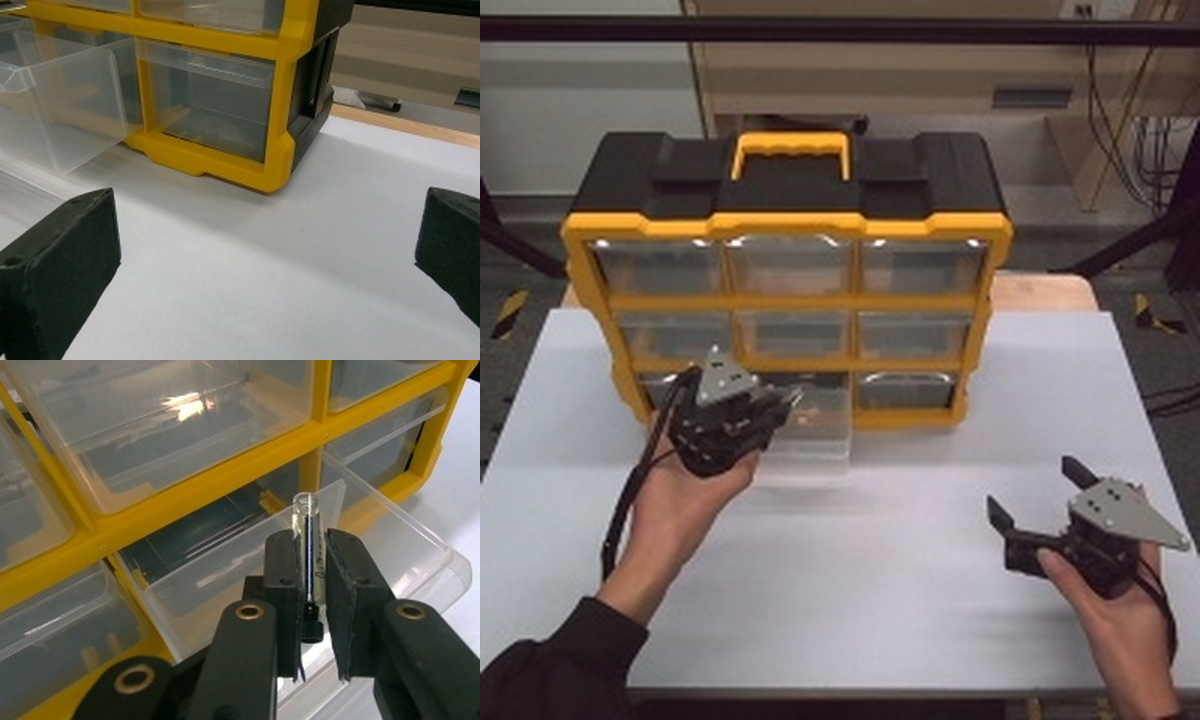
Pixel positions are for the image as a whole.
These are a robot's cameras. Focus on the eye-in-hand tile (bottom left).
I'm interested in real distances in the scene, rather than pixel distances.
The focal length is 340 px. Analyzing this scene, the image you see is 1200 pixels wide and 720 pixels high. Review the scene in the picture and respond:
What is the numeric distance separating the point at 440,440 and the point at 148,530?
234 millimetres

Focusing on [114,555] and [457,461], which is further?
[457,461]

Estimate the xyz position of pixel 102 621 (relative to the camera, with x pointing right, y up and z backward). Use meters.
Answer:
(-0.070, -0.041, -0.181)

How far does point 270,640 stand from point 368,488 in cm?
12.4

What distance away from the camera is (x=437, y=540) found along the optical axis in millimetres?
140

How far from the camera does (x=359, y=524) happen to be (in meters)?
0.17

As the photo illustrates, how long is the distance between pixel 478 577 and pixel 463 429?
20.5 centimetres

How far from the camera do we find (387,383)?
7.33 inches

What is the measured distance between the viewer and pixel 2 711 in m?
0.18

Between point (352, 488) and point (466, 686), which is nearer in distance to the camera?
point (466, 686)

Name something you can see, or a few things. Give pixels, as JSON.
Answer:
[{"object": "small clear tube", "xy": [305, 557]}, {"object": "pulled-out clear drawer", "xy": [382, 546]}]

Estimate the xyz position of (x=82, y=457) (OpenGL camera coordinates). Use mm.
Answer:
(-54, 29, -123)

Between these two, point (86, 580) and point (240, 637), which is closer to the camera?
point (240, 637)

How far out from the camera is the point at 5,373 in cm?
9.5

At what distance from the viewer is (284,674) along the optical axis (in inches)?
3.18

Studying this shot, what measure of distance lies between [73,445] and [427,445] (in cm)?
25.2

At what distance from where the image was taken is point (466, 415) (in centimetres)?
37.1

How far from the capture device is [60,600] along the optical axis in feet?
0.47
